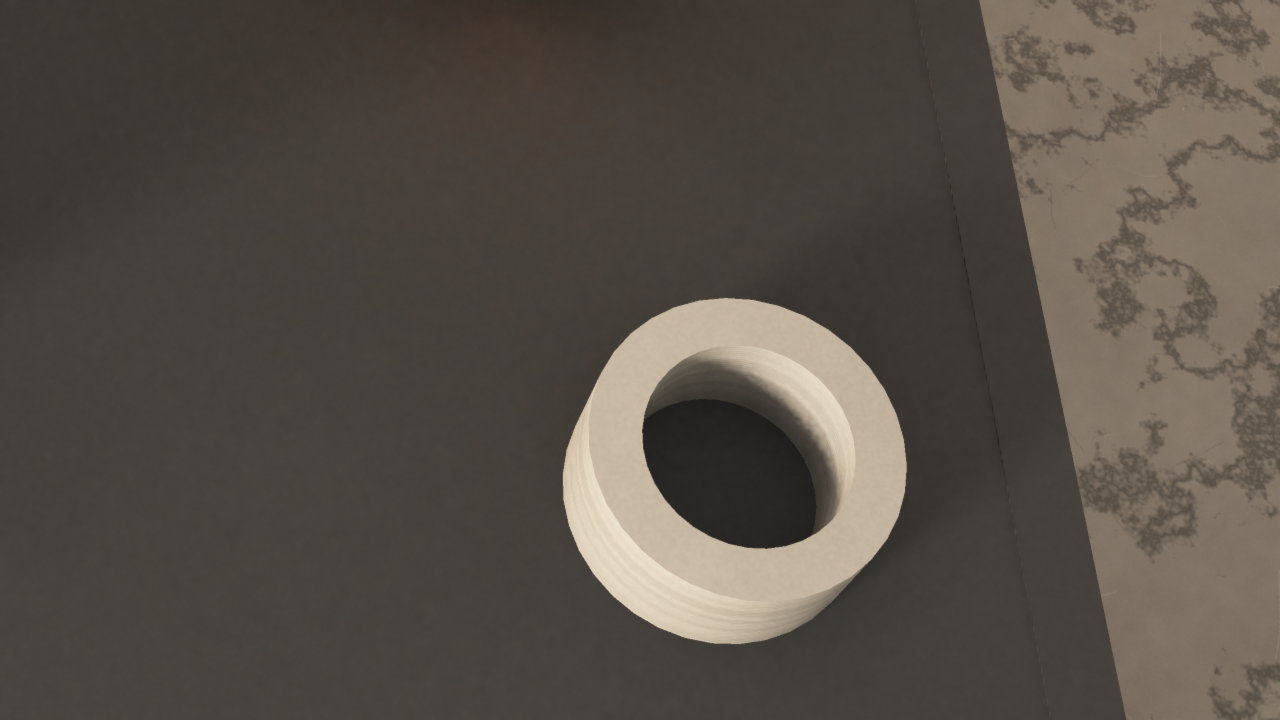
Taking depth into account, the point at 174,118 and the point at 1052,529 are 15 cm apart.
The Euclidean distance from the point at 629,486 to the point at 161,406 measures 7 cm.
In this image, the depth of the point at 1043,375 is roughly 33 cm.
The point at 174,118 lies at roughly 31 cm from the camera.
The point at 676,201 and the point at 1043,375 sit about 7 cm from each other.
Of the point at 676,201 and the point at 629,486, the one in front from the camera's view is the point at 629,486.
